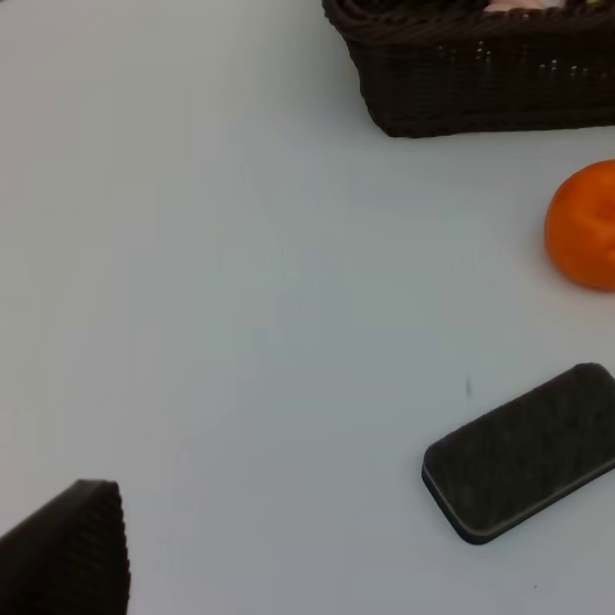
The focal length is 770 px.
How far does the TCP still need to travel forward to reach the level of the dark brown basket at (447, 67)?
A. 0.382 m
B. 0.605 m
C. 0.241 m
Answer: A. 0.382 m
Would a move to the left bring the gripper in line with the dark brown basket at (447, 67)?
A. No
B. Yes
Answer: A. No
